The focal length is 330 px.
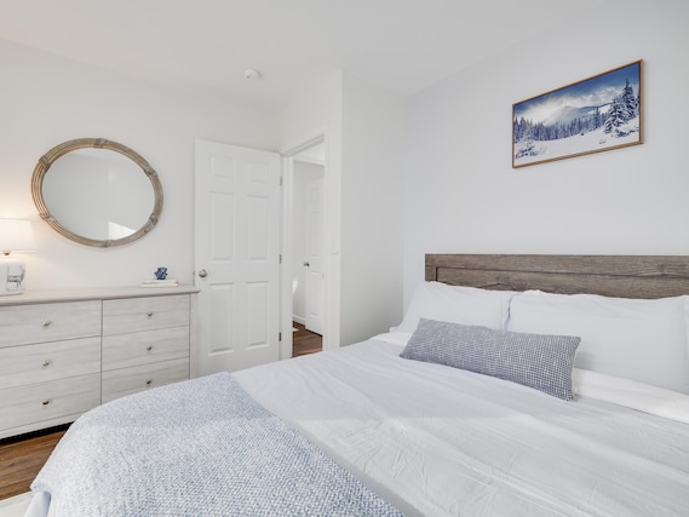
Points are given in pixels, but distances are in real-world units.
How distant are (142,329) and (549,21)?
320cm

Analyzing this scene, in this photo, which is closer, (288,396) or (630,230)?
(288,396)

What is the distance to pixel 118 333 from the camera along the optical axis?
2.17 m

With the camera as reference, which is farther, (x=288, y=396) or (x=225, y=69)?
(x=225, y=69)

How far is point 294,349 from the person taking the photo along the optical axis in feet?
12.6

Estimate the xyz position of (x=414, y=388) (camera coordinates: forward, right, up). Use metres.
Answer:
(1.36, 0.28, -0.53)

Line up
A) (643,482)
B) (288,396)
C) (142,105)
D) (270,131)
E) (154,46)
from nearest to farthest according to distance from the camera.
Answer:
(643,482)
(288,396)
(154,46)
(142,105)
(270,131)

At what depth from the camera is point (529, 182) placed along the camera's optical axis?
210 cm

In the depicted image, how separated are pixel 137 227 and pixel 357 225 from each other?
175 cm

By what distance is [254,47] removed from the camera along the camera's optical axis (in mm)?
2213

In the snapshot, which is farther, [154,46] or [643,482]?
[154,46]

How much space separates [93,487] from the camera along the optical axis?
29.5 inches

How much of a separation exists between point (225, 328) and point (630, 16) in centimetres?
335

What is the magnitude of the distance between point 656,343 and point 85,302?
297 centimetres

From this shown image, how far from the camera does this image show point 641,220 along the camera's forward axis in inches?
66.4

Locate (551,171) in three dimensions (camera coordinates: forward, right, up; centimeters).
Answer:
(200, 123, 52)

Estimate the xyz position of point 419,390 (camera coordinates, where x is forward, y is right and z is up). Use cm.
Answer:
(134, 30, -53)

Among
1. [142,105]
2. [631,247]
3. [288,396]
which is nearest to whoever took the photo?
[288,396]

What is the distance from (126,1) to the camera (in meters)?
1.79

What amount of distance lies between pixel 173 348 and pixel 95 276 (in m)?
0.82

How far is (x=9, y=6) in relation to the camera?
1.83m

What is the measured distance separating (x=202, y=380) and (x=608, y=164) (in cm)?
226

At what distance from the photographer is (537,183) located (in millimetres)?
2064
